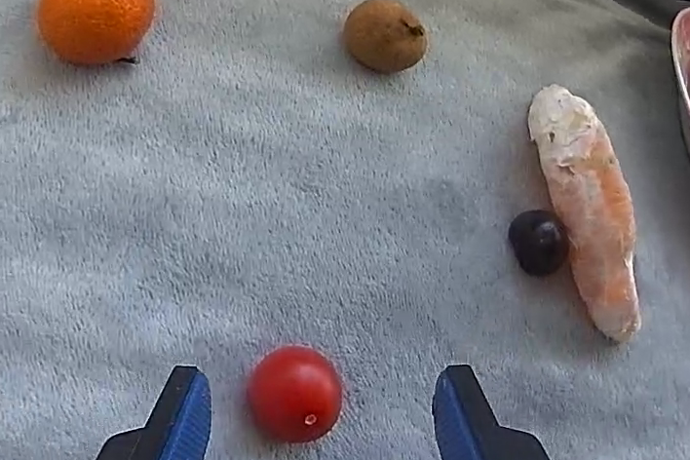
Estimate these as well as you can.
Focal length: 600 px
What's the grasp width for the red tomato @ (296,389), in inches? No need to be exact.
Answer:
1
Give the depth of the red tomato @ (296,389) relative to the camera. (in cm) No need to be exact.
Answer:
15
